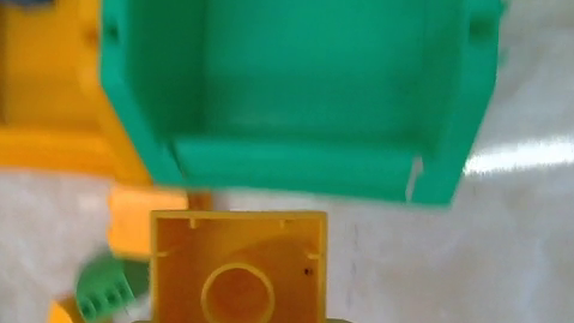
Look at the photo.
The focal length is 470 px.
In distance from the camera, the yellow-orange lego at 239,276 compared with the green curved brick at 112,282 is closer.
Which way the yellow-orange lego at 239,276 moves to reach the green curved brick at 112,282, left or right in the image: left.
